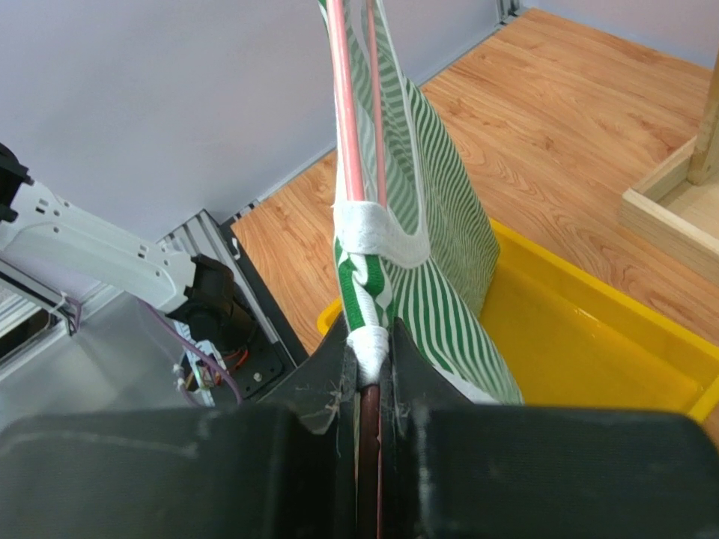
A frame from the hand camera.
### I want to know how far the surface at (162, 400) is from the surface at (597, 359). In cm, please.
About 58.1 cm.

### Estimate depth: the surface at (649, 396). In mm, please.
About 476 mm.

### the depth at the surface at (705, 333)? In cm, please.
About 49.2 cm.

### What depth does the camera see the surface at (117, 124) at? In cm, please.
About 75.6 cm.

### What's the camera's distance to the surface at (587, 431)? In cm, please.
About 3.3 cm.

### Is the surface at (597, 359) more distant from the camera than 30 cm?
Yes.

